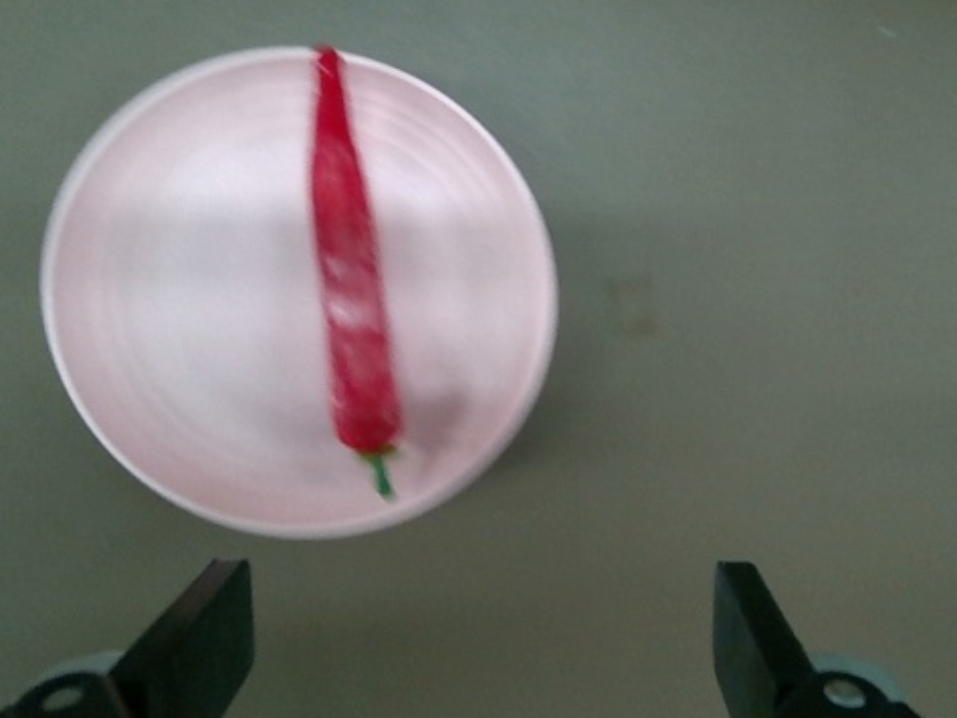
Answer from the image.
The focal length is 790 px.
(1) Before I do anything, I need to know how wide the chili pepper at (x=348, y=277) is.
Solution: 2.5 cm
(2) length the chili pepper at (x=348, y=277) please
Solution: 18.2 cm.
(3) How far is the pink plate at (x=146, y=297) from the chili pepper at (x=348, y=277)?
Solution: That's roughly 8.1 cm.
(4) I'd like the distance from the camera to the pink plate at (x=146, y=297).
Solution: The depth is 31.7 cm.
